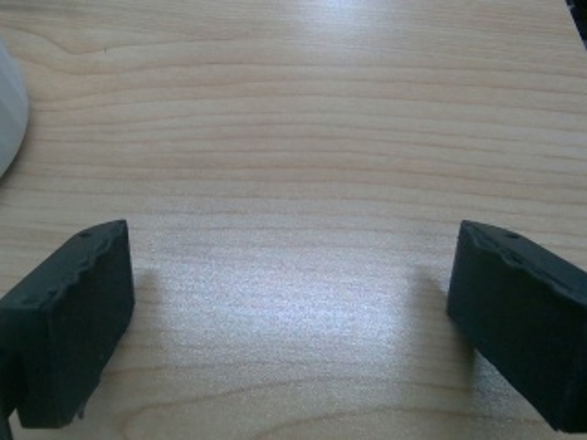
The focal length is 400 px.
### Find the depth of the spot at x=72, y=79. Give it in centimeters. Roughly is fine. Answer in JSON.
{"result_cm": 14}

### Find the depth of the spot at x=222, y=175. Give it in centimeters. Roughly is fine. Answer in JSON.
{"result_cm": 13}

### Find the depth of the spot at x=334, y=290. Give it in centimeters. Roughly is fine. Answer in JSON.
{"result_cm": 11}

### Find the depth of the spot at x=22, y=149. Give it in centimeters. Roughly is fine. Answer in JSON.
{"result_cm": 12}

### Find the depth of the spot at x=226, y=417. Give it in centimeters. Roughly is fine. Answer in JSON.
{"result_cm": 10}

### Find the depth of the spot at x=364, y=411. Give it in centimeters. Roughly is fine. Answer in JSON.
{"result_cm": 10}

